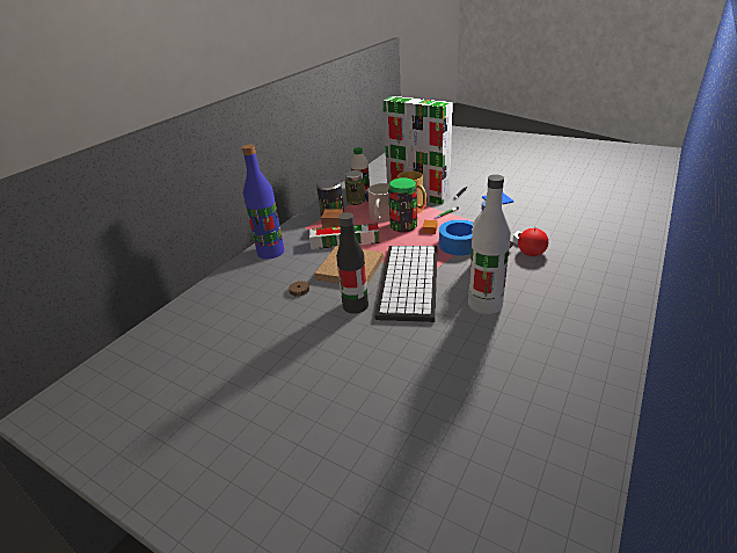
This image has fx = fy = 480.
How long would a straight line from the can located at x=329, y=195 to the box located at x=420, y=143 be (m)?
It's about 0.31 meters.
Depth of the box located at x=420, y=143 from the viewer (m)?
The camera is 1.43 meters from the box located at x=420, y=143.
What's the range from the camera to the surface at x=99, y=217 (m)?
Roughly 1.10 meters from the viewpoint.
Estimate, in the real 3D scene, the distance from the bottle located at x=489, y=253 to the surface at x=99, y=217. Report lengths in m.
Best guess: 0.88 meters.
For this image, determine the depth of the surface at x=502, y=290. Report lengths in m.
1.02 meters or so.
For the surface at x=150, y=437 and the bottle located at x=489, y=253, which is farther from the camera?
The farther one is the bottle located at x=489, y=253.
